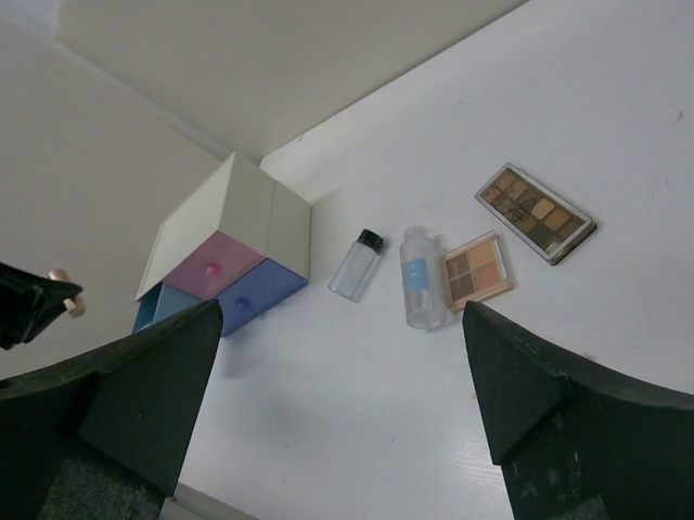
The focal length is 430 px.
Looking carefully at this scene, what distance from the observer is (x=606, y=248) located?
35.1 cm

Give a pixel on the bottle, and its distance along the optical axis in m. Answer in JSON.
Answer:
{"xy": [356, 263], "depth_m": 0.535}

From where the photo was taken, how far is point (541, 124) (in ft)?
1.529

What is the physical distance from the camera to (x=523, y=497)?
0.094 m

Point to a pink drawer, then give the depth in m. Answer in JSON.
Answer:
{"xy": [206, 263], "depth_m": 0.600}

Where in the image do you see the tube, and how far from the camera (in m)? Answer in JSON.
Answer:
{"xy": [421, 276], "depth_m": 0.433}

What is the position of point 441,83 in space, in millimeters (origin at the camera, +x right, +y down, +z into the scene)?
(130, -264, 645)

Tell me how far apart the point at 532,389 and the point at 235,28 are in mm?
819

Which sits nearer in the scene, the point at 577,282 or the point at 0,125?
the point at 577,282

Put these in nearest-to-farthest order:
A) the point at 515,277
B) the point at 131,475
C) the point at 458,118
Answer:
the point at 131,475 < the point at 515,277 < the point at 458,118

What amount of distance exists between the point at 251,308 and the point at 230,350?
91mm

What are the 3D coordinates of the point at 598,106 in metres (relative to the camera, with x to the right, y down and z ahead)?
(0.243, -0.152, 0.424)

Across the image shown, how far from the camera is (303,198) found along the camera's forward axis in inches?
28.98

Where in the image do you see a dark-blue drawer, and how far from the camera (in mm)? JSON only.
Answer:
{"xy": [260, 293], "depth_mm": 656}

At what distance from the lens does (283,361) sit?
594 mm

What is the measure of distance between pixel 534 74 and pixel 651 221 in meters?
0.261

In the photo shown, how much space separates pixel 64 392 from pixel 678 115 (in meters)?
0.461

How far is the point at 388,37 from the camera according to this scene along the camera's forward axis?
2.290ft

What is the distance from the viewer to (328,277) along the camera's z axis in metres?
0.614

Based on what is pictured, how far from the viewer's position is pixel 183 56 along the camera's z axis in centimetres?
82.1

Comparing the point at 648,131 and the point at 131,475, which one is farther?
the point at 648,131
